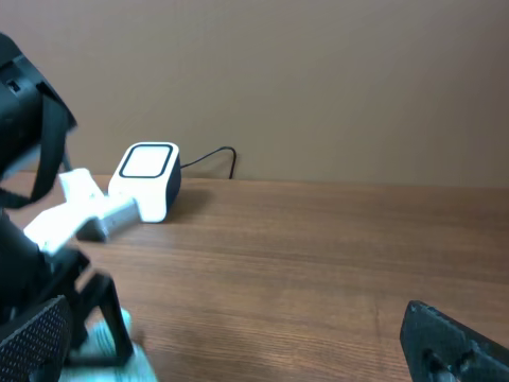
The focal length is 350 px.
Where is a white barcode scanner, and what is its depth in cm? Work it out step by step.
Pixel: (146, 176)
Edge pixels: (121, 162), (177, 193)
Span in pixels = √((177 - 121)² + (193 - 162)²) = 64 px
Real span ≈ 9.9 cm
Depth = focal length · real span / span in pixels = 350 · 9.9 / 64 = 54.1 cm
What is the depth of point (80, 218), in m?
0.25
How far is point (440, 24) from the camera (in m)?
0.48
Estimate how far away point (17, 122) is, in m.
0.18
